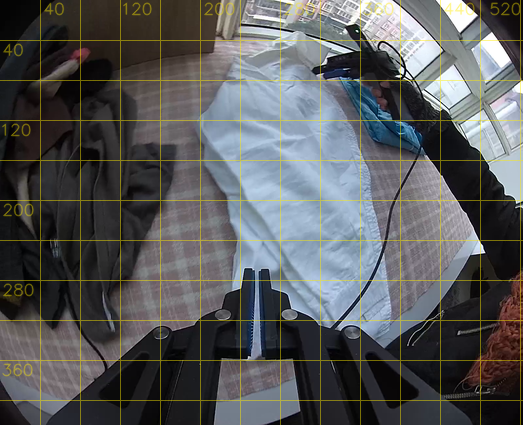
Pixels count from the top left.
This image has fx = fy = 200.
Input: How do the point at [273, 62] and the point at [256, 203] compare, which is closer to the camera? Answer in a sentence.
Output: The nearer one is the point at [256, 203].
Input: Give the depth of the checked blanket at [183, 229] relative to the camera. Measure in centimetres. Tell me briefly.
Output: Somewhere near 23 cm.
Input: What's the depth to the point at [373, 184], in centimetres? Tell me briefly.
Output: Depth: 33 cm.
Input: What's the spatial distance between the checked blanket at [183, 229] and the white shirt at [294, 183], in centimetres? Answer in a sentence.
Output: That's roughly 15 cm.
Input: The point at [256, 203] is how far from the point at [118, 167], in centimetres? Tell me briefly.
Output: ~18 cm
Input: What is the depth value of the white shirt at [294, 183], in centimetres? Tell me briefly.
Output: Close to 25 cm.
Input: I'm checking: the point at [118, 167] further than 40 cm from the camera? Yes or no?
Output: No.
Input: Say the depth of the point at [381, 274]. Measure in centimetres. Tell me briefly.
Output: Around 27 cm.
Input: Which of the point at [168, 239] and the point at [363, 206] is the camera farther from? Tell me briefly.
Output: Probably the point at [363, 206].
